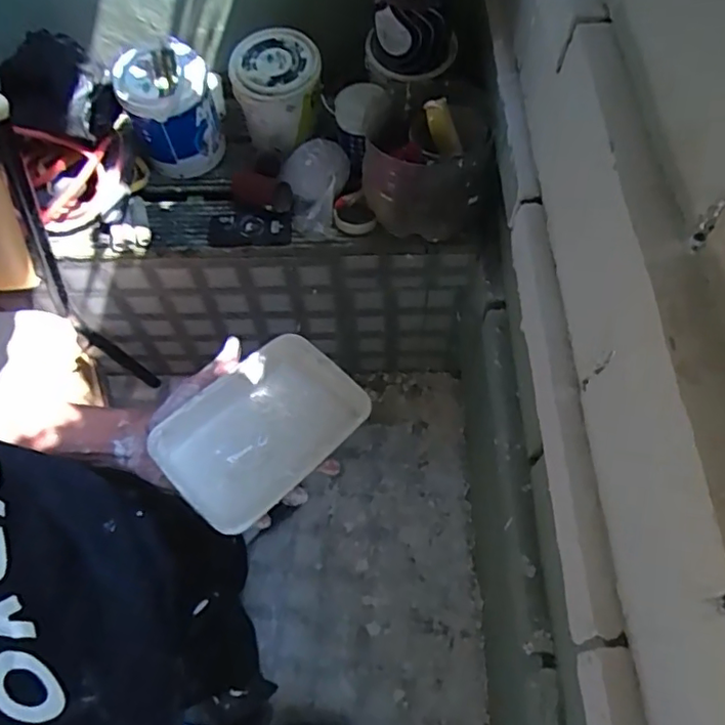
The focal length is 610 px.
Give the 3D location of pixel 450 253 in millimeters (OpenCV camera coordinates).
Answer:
(177, -220, 1224)

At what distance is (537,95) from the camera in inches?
42.18

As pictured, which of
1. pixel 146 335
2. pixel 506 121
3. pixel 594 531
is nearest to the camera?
pixel 594 531

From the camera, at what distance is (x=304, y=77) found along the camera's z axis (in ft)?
3.72

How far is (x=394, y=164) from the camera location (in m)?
1.03

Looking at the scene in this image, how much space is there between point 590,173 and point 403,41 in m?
0.41

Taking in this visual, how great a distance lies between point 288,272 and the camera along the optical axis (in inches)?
50.23

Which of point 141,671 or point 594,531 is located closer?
point 141,671

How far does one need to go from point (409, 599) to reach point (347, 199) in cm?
91.2

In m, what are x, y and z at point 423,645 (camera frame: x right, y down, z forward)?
(0.138, 0.640, 1.371)

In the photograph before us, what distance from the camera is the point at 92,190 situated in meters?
1.24

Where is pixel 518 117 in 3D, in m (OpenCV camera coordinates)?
(0.263, -0.413, 1.021)

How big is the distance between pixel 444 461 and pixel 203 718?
1.16m

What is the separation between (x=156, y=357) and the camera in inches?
61.61

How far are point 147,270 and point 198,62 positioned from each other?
408mm

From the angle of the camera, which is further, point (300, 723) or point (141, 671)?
point (300, 723)

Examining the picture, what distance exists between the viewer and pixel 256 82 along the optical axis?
1.14 metres

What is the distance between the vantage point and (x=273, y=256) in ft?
4.01

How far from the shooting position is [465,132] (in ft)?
3.84

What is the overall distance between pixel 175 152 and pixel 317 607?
104.7 cm

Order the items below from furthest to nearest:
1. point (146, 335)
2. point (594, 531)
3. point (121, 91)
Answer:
point (146, 335) → point (121, 91) → point (594, 531)

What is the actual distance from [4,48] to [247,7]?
19.33 inches

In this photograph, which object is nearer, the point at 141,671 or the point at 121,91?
the point at 141,671
